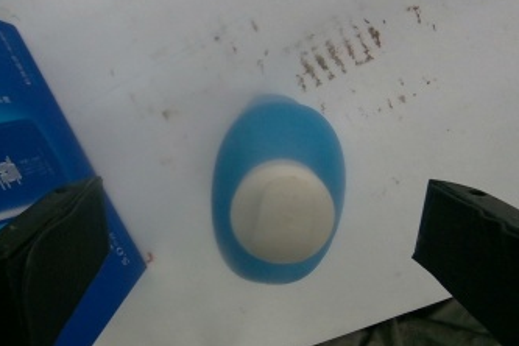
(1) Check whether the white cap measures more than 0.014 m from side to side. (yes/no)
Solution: Yes
